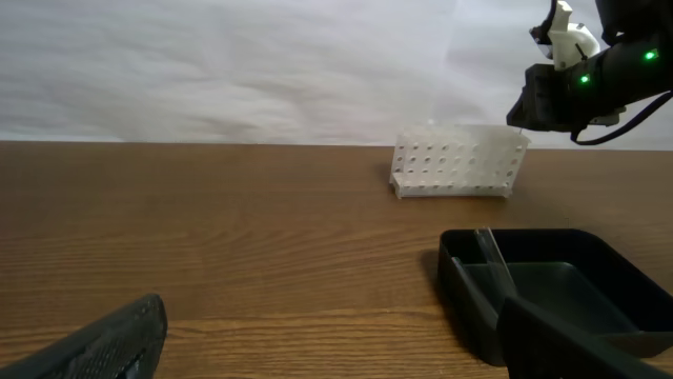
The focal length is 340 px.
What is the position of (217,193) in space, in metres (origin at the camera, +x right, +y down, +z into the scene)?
(-0.156, 0.003, 0.470)

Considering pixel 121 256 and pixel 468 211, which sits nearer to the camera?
pixel 121 256

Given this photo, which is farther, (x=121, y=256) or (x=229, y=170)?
(x=229, y=170)

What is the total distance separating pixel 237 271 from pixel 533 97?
1.197 feet

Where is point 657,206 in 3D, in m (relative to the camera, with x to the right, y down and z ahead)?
(0.508, 0.025, 0.524)

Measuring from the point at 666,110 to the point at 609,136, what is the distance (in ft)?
1.59

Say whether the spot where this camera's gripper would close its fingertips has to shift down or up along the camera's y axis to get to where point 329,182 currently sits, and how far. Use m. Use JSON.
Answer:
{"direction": "up", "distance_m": 0.048}

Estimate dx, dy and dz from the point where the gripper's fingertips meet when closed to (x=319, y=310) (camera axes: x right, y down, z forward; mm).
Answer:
(-10, 73, 213)

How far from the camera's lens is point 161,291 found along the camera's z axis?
0.32 m

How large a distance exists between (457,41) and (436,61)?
4.5 centimetres

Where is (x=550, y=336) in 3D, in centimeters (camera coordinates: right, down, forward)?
(4.9, 3.2, 7.4)

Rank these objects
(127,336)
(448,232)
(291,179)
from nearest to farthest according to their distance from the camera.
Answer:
(127,336), (448,232), (291,179)

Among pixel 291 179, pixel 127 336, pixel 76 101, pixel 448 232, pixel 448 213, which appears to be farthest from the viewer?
pixel 76 101

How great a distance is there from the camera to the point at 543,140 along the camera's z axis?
694 millimetres

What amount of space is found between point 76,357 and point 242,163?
499mm

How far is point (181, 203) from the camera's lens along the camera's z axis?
44.4cm

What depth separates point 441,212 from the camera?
46.8 centimetres

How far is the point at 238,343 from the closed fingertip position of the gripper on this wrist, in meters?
0.21

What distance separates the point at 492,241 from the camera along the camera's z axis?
36.1cm

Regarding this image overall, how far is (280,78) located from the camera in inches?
22.56

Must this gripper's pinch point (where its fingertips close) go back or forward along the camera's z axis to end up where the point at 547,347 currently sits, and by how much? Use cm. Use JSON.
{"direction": "back", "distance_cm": 2.3}

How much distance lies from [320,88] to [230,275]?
370 millimetres

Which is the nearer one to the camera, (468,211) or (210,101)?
(468,211)

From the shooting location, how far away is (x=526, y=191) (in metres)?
0.54

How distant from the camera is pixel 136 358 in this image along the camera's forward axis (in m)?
0.09

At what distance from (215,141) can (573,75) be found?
53.5cm

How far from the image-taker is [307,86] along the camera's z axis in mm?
585
